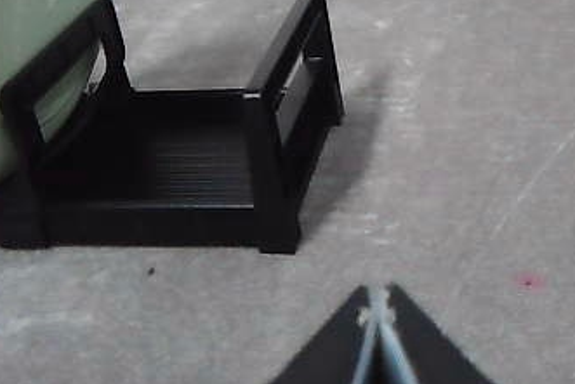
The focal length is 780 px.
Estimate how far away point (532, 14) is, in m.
0.512
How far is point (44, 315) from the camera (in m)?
0.322
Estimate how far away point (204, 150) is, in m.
0.408
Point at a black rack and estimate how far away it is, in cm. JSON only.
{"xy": [146, 165], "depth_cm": 40.1}
